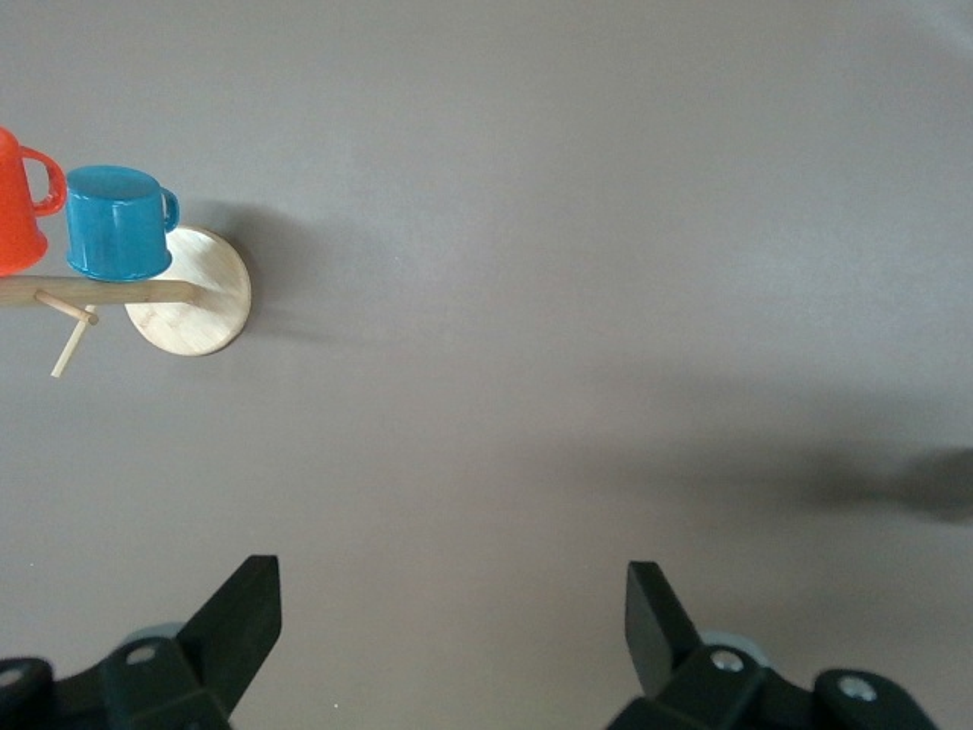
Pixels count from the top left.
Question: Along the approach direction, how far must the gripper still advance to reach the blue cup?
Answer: 29.5 cm

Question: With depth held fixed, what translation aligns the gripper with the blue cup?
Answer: 27.0 cm left, then 15.7 cm up

